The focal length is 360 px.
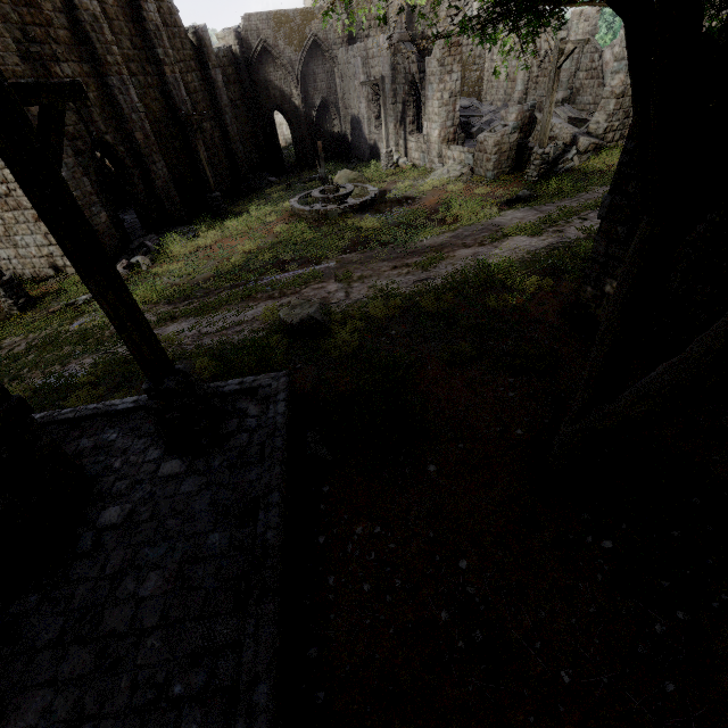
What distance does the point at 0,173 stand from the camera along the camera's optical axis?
1343 cm

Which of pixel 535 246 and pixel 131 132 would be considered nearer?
pixel 535 246

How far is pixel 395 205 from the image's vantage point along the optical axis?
16.3 m

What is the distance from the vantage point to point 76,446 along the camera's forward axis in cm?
627

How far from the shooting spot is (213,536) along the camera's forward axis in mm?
4734

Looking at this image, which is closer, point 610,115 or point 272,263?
point 272,263

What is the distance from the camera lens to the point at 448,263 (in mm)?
11180

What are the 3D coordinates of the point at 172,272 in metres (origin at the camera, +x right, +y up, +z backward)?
(-7.26, 3.47, -13.78)

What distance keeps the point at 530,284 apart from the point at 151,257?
14.9m

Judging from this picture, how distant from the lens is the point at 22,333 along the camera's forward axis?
462 inches

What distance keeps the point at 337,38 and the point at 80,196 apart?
24907 millimetres

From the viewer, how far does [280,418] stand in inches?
239

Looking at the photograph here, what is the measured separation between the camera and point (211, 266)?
45.5 ft

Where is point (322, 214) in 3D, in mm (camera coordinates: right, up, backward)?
(-1825, 6575, -16000)

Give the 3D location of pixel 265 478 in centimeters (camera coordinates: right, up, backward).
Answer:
(-141, -163, -520)

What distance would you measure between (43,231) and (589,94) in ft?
111

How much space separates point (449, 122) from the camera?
64.2 ft

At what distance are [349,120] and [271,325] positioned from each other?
94.5ft

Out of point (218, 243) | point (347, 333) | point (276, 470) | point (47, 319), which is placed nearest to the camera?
point (276, 470)

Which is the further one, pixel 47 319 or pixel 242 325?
pixel 47 319

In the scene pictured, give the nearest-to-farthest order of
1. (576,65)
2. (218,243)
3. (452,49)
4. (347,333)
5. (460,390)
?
(460,390) → (347,333) → (218,243) → (452,49) → (576,65)

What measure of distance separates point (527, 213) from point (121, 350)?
1393cm

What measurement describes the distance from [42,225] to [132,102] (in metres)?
6.82
